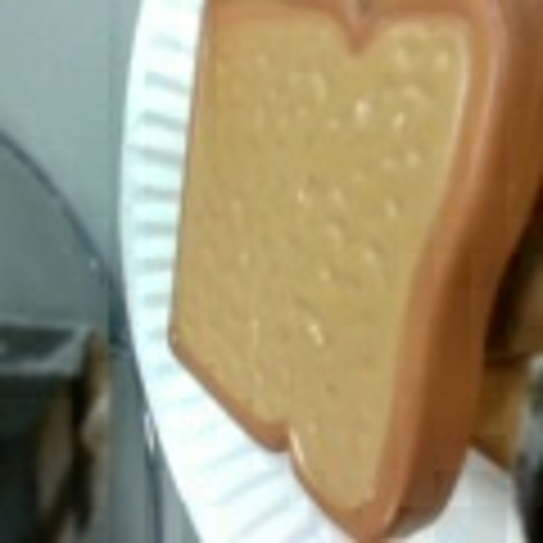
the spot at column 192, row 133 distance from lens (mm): 144
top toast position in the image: column 328, row 251
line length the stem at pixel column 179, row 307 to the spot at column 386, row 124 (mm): Not found
